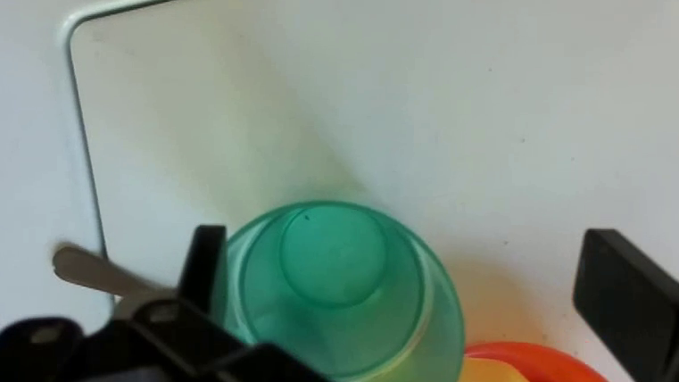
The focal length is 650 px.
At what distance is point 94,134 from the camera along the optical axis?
0.347 metres

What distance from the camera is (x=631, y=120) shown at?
13.24 inches

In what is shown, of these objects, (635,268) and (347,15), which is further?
(347,15)

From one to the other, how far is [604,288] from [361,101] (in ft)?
0.670

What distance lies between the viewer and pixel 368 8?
0.339 metres

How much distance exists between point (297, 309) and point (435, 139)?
11.2 centimetres

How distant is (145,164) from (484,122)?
0.179 metres

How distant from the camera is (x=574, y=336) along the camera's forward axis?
346 millimetres

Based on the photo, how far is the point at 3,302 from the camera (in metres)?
0.350

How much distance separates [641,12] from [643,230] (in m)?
0.106

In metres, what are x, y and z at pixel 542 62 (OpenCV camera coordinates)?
(0.100, -0.064, 0.336)

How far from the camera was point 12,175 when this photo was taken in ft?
1.141

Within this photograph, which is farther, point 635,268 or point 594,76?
point 594,76

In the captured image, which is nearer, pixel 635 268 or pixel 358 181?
pixel 635 268

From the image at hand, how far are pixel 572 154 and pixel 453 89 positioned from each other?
6.7 centimetres

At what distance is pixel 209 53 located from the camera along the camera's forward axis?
34.3cm

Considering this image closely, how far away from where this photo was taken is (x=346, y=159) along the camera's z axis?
0.343m

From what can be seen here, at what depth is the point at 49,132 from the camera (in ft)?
1.139

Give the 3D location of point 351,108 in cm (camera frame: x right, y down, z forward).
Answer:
(0.6, -4.3, 34.1)

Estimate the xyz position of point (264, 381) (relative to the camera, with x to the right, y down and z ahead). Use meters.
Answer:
(-0.010, 0.026, 0.090)

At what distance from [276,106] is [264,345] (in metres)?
0.255
